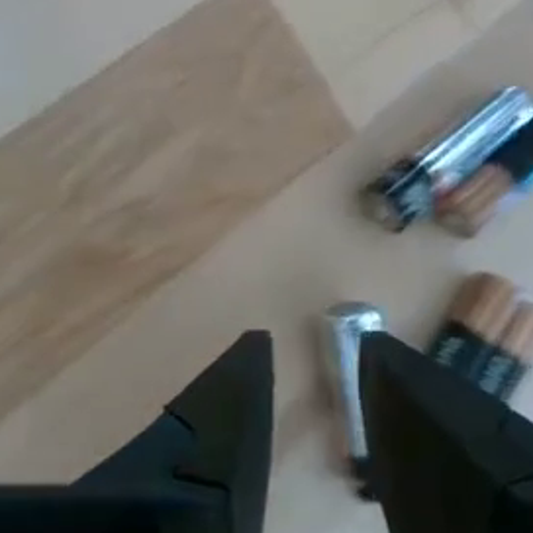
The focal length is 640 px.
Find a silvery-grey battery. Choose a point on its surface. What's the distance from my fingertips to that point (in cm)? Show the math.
Where the fingertips would meet: at (311, 370), depth ≈ 11.0 cm
Silvery-grey battery: at (396, 194), depth ≈ 15.3 cm
Forward = object depth - fingertip depth = 15.3 - 11.0 = 4.3 cm
Right of the fingertips ≈ 2.5 cm
Down from the fingertips ≈ -3.4 cm
Total distance = √(forward² + right² + down²) = √(4.3² + 2.5² + (-3.4)²) = 6.0 cm
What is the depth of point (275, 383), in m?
0.16
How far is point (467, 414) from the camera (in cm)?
7.4
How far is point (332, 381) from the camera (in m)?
0.16
